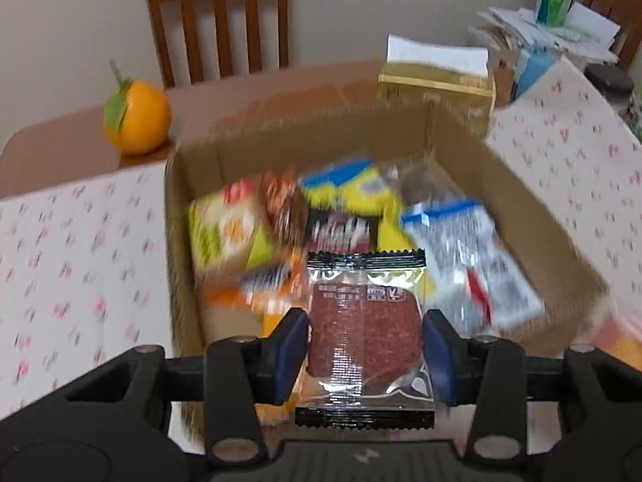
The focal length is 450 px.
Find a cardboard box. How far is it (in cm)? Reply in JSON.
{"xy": [468, 93], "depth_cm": 46.1}
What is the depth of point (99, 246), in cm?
34.6
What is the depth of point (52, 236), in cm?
35.1
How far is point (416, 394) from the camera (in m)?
0.136
